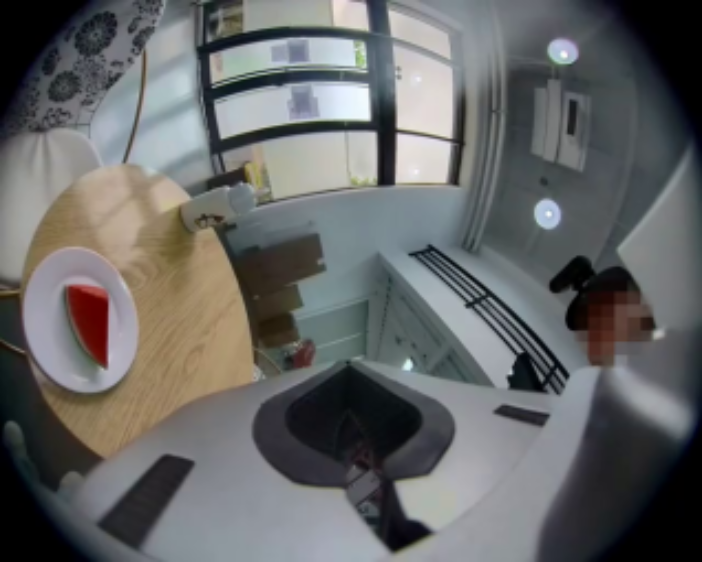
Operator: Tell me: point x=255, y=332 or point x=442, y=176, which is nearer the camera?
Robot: Point x=255, y=332
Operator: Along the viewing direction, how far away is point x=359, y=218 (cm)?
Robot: Roughly 245 cm
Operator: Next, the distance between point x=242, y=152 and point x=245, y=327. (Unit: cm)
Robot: Roughly 246 cm
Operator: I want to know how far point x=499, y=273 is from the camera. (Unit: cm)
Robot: Roughly 264 cm
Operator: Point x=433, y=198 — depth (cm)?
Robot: Roughly 262 cm
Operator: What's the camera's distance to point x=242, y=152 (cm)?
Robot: Roughly 167 cm
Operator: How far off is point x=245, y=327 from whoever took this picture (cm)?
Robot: Roughly 49 cm
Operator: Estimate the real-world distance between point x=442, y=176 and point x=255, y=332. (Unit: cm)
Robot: Roughly 443 cm
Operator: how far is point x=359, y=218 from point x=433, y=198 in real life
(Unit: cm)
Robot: Roughly 149 cm
